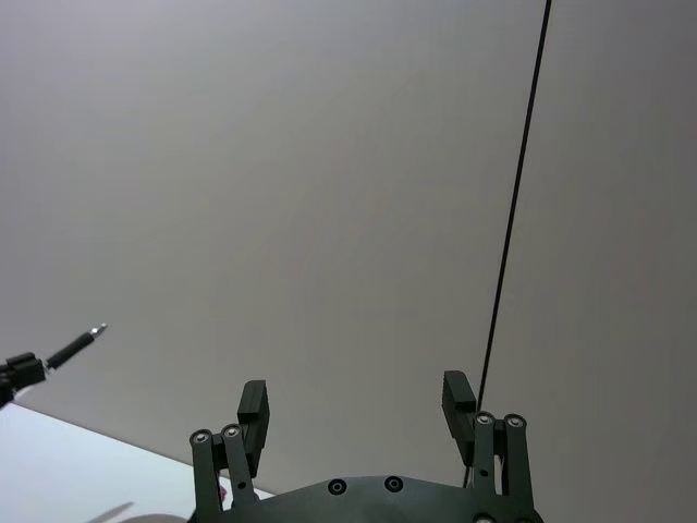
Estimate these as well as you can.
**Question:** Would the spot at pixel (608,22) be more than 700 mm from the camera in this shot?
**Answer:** Nope.

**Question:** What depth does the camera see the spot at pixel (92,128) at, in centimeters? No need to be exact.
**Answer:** Looks like 53 cm.

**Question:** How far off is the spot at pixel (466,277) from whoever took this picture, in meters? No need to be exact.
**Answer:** 0.40 m or so.

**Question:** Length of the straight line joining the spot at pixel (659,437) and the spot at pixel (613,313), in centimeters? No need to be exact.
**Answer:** Around 11 cm, point to point.

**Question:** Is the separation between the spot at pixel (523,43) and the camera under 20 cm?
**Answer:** Nope.

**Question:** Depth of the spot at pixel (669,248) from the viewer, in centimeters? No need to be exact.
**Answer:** Its depth is about 34 cm.

